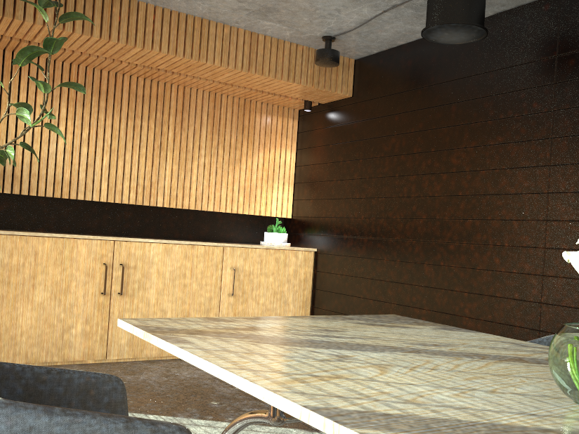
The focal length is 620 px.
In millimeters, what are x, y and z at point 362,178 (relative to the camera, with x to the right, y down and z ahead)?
(814, -435, 6966)

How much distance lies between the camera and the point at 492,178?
542cm

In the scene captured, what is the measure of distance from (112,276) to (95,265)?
0.69 feet

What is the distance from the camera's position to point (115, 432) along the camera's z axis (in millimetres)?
1672

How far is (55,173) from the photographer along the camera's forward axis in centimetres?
664

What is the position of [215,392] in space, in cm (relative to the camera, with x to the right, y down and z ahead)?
(-64, 152, 539)

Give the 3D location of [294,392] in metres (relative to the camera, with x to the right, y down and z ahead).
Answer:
(0.02, 0.52, 1.82)

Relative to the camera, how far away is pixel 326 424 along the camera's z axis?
5.17 ft

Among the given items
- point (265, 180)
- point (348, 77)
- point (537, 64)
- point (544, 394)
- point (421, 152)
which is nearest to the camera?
point (544, 394)

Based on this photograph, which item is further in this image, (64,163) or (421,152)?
(64,163)

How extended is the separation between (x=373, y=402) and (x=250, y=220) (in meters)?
6.35

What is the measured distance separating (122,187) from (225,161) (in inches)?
50.8

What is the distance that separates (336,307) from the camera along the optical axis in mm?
7180

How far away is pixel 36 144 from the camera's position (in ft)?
21.3

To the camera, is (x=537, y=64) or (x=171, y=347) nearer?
(x=171, y=347)

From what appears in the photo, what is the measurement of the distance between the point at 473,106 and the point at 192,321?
3.66 metres

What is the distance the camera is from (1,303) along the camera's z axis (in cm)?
577

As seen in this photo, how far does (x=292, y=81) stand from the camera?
6799mm

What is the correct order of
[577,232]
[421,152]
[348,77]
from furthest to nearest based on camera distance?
1. [348,77]
2. [421,152]
3. [577,232]

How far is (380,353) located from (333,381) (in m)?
0.62

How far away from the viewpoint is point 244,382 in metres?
1.96

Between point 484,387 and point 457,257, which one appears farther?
point 457,257

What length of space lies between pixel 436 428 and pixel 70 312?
17.1ft
